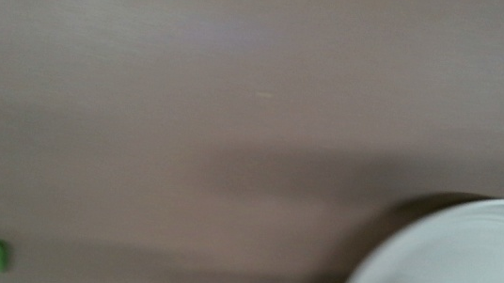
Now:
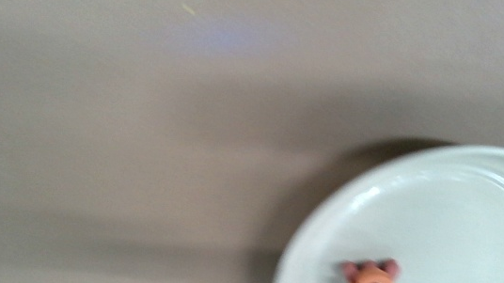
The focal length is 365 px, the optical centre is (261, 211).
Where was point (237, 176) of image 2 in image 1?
[299, 225]
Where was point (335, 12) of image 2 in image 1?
[386, 92]
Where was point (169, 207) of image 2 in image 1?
[238, 252]
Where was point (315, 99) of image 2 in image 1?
[369, 160]
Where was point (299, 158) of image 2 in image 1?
[354, 210]
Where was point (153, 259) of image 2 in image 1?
out of view
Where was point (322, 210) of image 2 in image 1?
[377, 255]
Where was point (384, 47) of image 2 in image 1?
[427, 118]
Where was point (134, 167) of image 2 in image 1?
[211, 218]
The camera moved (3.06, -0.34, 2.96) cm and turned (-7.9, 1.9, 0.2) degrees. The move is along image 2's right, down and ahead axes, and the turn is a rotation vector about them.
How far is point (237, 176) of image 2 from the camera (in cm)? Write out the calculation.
Same point in image 1: (299, 225)
Lens distortion: small
With the camera's turn undone = (299, 225) rotated by (7.9, -1.9, -0.2) degrees = (287, 174)
Parallax in x = 287 − 237 = 50 px
Pixels from centre = 287 − 261 = 26 px
Depth = (focal length × move right − pixels from centre × move ahead) ÷ parallax = (365 × 3.06 − 26 × 2.96) ÷ 50 = (1116.9 − 76.96) ÷ 50 = 1039.94 ÷ 50 = 20.8 cm
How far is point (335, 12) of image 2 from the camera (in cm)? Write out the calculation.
Same point in image 1: (386, 92)
Lens distortion: small
With the camera's turn undone = (386, 92) rotated by (7.9, -1.9, -0.2) degrees = (379, 35)
Parallax in x = 379 − 335 = 44 px
Pixels from centre = 379 − 261 = 118 px
Depth = (focal length × move right − pixels from centre × move ahead) ÷ parallax = (365 × 3.06 − 118 × 2.96) ÷ 44 = (1116.9 − 349.28) ÷ 44 = 767.62 ÷ 44 = 17.4 cm
